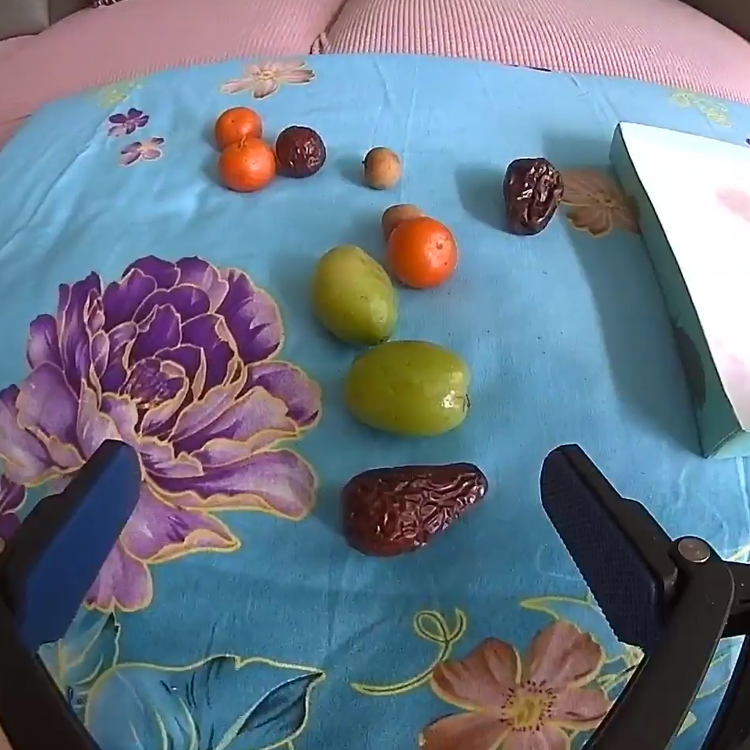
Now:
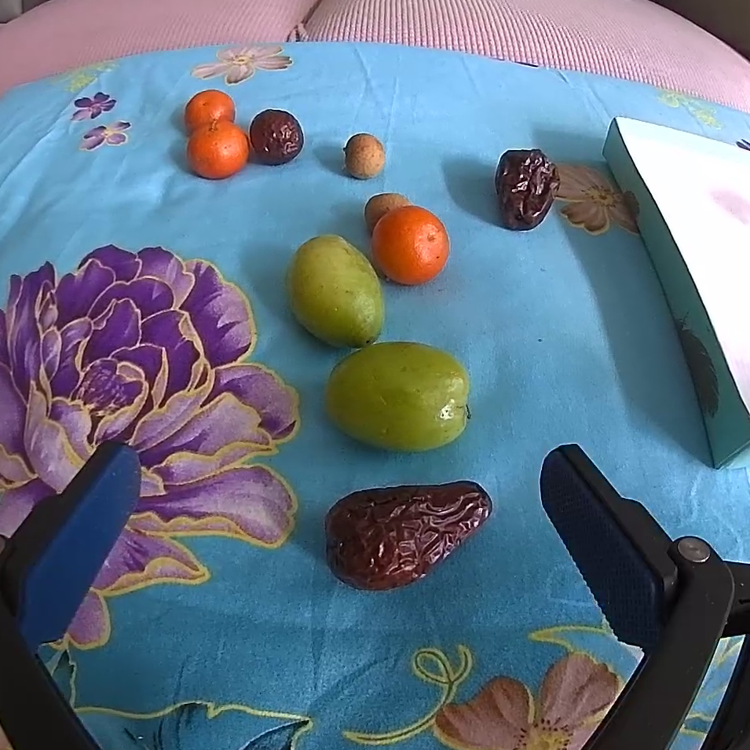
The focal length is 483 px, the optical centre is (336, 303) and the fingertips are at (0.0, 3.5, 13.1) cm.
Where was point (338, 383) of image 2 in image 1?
[354, 377]
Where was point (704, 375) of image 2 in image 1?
[694, 370]
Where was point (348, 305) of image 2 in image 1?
[363, 309]
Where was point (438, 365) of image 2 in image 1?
[440, 361]
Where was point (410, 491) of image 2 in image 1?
[414, 470]
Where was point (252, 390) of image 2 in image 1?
[280, 384]
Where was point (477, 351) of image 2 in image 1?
[481, 348]
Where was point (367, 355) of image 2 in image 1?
[380, 352]
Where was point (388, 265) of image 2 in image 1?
[402, 271]
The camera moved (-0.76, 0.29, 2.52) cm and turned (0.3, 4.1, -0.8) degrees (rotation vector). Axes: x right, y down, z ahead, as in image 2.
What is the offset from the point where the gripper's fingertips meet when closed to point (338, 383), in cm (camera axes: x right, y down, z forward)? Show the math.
Match in image 1: (354, 377)
Lens distortion: small
Without the rotation = (354, 377) rotated by (-0.3, -4.1, 0.8) degrees = (318, 380)
Shift in x = 318 - 338 = -20 px
Pixels from centre = 318 - 336 = -18 px
Depth = (focal length * move right - pixels from centre * move ahead) / shift = (483 * (-0.76) - (-18) * 2.52) / (-20) = (-367.08 - (-45.36)) / (-20) = -321.72 / (-20) = 16.1 cm
Right of the camera = (x - centre x) * depth / focal length = (338 - 336) * 16.1 / 483 = 0.1 cm
Down from the camera = (y - centre y) * depth / focal length = (383 - 303) * 16.1 / 483 = 2.7 cm
Offset = (right, down, depth) - fingertips = (0.1, 2.7, 16.1) - (0.0, 3.5, 13.1) = (0.1, -0.8, 3.0) cm
Is that point where the fingertips would close? no
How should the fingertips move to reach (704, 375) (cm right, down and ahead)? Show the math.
Match in image 1: (694, 370)
Lens distortion: too large to triangulate
Depth: about 16.4 cm
Right of the camera: about 16.0 cm
Down from the camera: about 3.1 cm
Offset = (right, down, depth) - fingertips = (16.0, 3.1, 16.4) - (0.0, 3.5, 13.1) = (16.0, -0.4, 3.3) cm
Is that point where the fingertips would close? no
